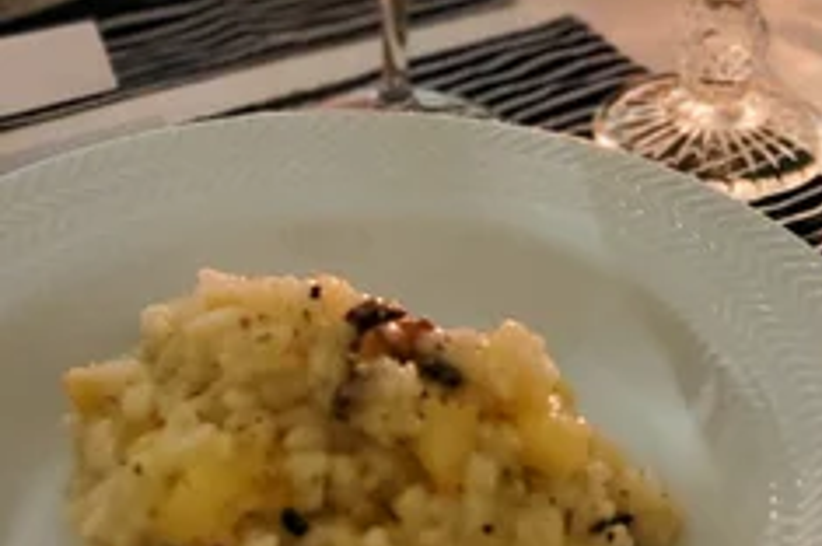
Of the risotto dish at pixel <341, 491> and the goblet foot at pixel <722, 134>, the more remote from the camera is the goblet foot.
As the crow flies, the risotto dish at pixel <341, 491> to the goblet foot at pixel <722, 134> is 0.243 m.
